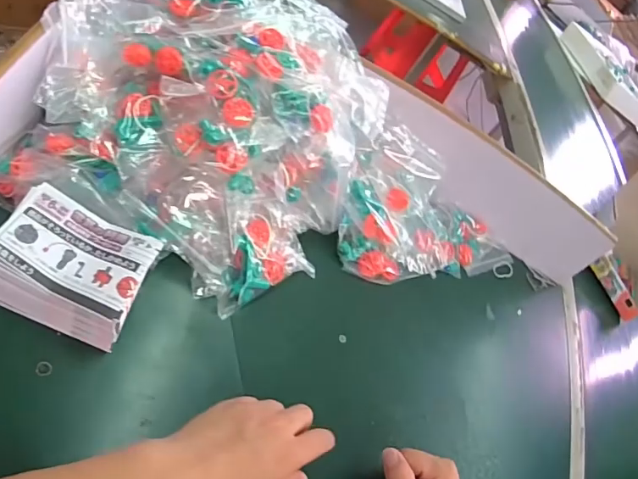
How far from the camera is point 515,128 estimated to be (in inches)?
45.95

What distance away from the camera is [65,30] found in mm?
410

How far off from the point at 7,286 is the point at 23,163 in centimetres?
12.1

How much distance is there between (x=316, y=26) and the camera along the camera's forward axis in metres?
0.58

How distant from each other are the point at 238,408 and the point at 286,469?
6.2 centimetres

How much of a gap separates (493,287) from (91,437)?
22.38 inches

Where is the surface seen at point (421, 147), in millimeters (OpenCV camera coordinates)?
(133, -115, 646)

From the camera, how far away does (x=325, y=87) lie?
0.51 meters

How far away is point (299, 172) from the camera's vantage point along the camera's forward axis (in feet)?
1.65

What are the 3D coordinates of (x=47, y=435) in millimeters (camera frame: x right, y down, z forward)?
(-216, 162, 364)

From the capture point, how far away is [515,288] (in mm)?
754

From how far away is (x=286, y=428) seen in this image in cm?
38.6

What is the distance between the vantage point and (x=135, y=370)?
1.362ft

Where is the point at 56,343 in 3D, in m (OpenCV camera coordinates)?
(-0.214, 0.086, 0.387)

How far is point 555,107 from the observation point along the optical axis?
167.2 centimetres
